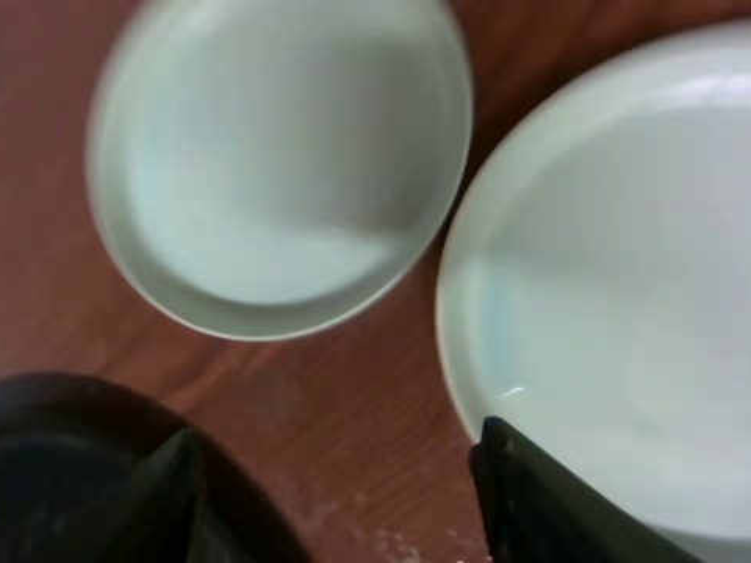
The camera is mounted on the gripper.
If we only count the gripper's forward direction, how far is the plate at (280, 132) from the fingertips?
18.5 centimeters
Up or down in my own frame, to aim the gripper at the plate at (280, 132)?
Up
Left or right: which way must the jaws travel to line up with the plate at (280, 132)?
Left
